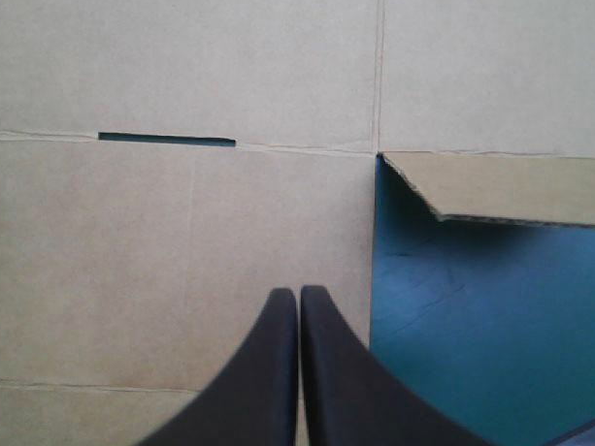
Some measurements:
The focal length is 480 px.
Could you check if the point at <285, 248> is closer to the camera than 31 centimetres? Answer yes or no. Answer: yes
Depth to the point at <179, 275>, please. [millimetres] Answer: 197 millimetres
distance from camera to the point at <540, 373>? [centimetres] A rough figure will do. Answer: 19 centimetres
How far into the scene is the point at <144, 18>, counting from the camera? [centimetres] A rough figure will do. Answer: 21 centimetres
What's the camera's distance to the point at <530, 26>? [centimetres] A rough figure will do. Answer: 21 centimetres
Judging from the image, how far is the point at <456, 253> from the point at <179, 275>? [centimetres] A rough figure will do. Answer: 11 centimetres
